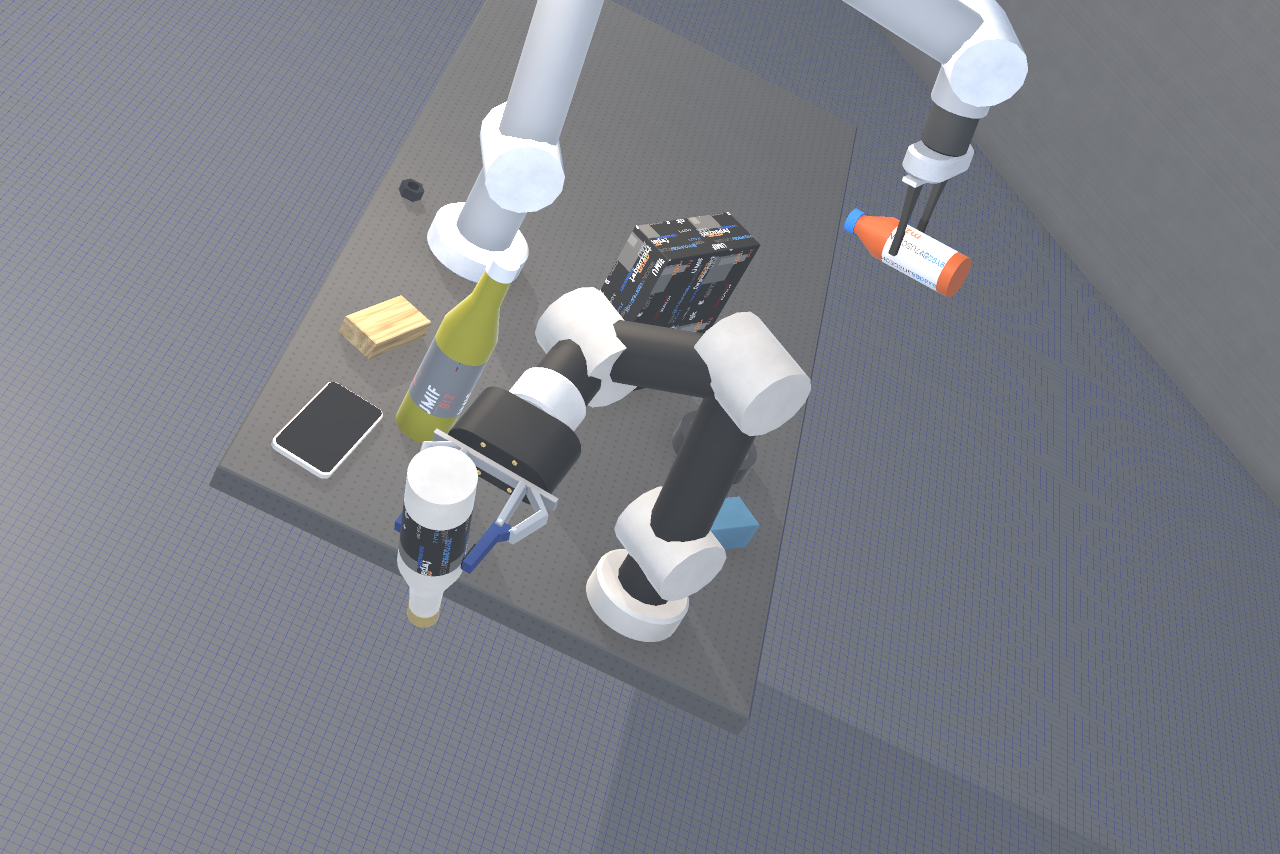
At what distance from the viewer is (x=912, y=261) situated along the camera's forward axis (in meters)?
2.602

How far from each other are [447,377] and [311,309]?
22.9 centimetres

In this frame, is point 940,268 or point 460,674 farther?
point 460,674

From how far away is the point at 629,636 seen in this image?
2.162 metres

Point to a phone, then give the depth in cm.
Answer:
[327, 430], 219.1 cm

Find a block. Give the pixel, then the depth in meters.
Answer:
[384, 327], 2.335 meters

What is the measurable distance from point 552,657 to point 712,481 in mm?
1247

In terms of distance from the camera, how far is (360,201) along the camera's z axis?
154.87 inches

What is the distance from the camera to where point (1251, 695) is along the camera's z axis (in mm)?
4011

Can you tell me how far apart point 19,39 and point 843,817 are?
6.580 ft

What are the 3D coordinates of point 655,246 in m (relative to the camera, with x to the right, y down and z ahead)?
(0.017, -0.197, 2.335)

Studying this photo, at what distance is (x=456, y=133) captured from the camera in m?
2.756

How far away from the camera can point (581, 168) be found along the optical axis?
111.39 inches

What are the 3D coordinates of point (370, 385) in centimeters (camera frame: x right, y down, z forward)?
(-28.8, -4.4, 229.0)

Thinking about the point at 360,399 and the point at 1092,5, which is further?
the point at 1092,5

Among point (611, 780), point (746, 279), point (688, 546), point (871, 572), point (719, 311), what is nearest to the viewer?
point (688, 546)

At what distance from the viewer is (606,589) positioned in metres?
2.157

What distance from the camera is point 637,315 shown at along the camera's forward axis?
2371 millimetres

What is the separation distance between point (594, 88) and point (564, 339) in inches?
41.34
